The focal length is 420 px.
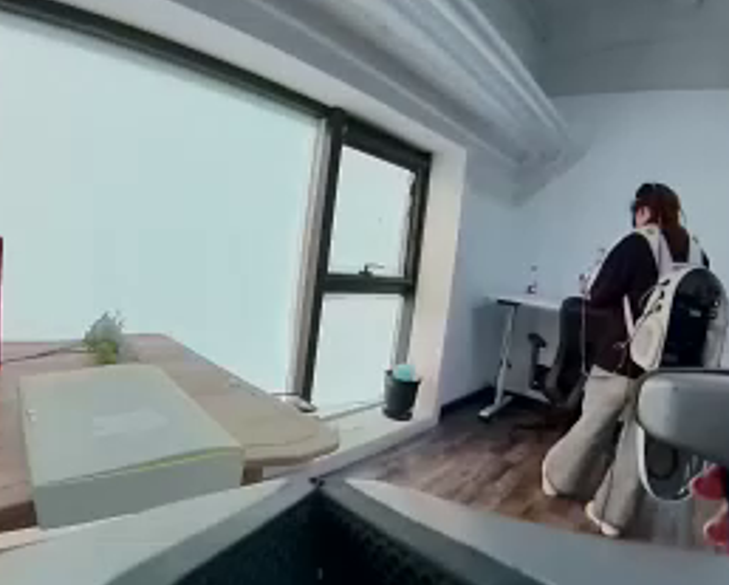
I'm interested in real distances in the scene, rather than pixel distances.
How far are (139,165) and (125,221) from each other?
0.221 metres

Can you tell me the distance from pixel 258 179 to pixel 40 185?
0.929m

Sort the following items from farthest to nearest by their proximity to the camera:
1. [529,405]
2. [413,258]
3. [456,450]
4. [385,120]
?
[529,405]
[413,258]
[456,450]
[385,120]

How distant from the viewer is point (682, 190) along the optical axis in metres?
2.651

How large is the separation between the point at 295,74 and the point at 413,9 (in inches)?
21.99

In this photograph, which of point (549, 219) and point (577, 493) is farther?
point (549, 219)

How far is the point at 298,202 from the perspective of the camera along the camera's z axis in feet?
6.768

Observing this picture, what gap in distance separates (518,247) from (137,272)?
2.838 metres

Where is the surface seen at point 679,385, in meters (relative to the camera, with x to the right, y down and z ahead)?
(0.112, 0.033, 0.135)

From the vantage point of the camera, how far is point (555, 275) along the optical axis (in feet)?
10.457

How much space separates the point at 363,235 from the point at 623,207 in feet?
6.513

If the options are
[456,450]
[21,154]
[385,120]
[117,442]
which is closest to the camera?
[117,442]

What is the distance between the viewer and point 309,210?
209.9 cm

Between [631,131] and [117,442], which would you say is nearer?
[117,442]

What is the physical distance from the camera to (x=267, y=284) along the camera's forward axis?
1986mm

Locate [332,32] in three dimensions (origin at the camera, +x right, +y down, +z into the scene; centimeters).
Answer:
(-11.9, -109.8, 162.3)

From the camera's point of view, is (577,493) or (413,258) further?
(413,258)

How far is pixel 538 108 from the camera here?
2270 mm

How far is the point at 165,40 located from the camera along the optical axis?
1.346m

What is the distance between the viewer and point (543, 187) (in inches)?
128.11

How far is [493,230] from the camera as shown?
3048 millimetres

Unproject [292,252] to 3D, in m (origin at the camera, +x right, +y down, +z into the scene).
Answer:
(-0.356, -0.196, 2.083)

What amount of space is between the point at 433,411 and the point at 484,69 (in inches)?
79.47
